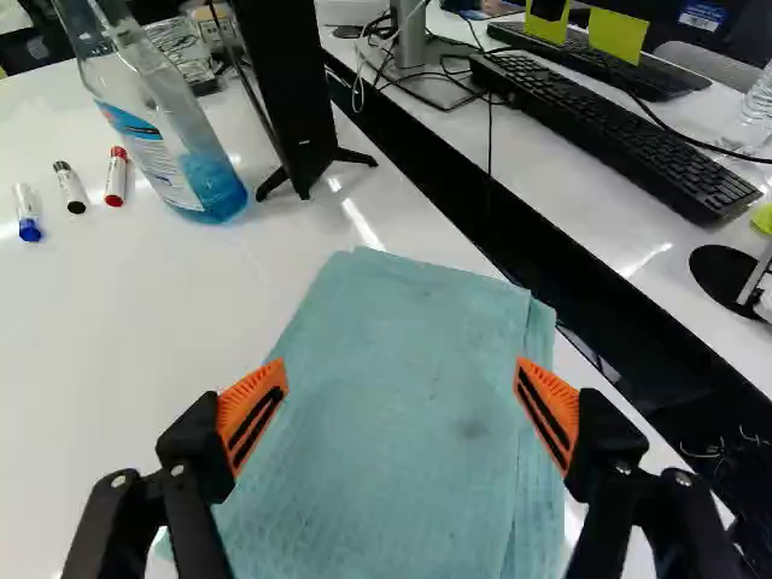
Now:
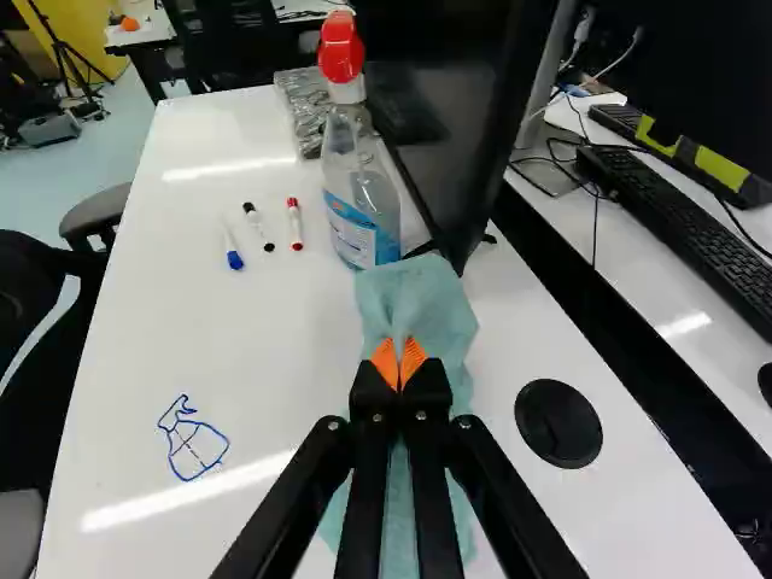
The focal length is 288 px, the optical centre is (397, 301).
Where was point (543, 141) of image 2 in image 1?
[434, 58]
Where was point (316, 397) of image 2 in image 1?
[108, 383]
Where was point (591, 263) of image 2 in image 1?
[487, 171]
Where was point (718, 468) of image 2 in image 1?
[656, 380]
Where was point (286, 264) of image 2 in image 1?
[100, 225]
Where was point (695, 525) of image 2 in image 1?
hidden
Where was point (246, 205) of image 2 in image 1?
[57, 165]
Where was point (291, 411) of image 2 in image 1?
[69, 408]
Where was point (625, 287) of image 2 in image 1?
[526, 190]
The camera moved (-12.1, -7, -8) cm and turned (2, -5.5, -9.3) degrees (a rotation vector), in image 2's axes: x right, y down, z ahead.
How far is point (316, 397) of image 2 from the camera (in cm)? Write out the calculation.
Same point in image 1: (108, 383)
Lens distortion: small
Corrected for the turn = (108, 383) rotated by (-2, 5.5, 9.3) degrees = (148, 344)
Shift in x = 148 - 316 = -168 px
Pixels from centre = 148 - 397 = -249 px
Depth = (focal length * move right - pixels from centre * move ahead) / shift = (288 * (-12.1) - (-249) * (-8)) / (-168) = (-3484.8 - 1992) / (-168) = -5476.8 / (-168) = 32.6 cm
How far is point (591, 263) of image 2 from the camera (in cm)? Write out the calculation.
Same point in image 1: (487, 171)
Lens distortion: small
Corrected for the turn = (487, 171) rotated by (-2, 5.5, 9.3) degrees = (537, 197)
Shift in y = 197 - 263 = -66 px
Pixels from centre = 197 - 301 = -104 px
Depth = (focal length * move down - pixels from centre * move ahead) / shift = (288 * (-7) - (-104) * (-8)) / (-66) = (-2016 - 832) / (-66) = -2848 / (-66) = 43.2 cm
